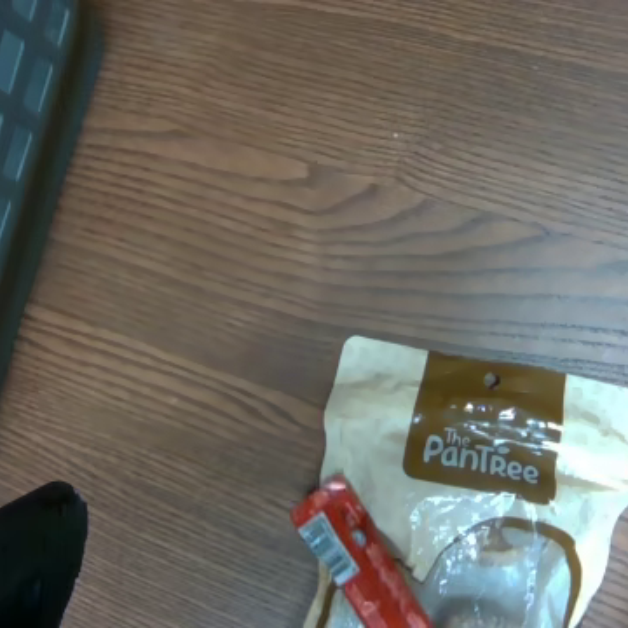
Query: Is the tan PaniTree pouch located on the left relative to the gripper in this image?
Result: No.
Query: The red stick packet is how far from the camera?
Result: 27.1 centimeters.
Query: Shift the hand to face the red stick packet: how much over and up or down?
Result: Left by 0.7 centimeters, down by 15.2 centimeters.
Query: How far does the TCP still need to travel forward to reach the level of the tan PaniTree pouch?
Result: 15.2 centimeters.
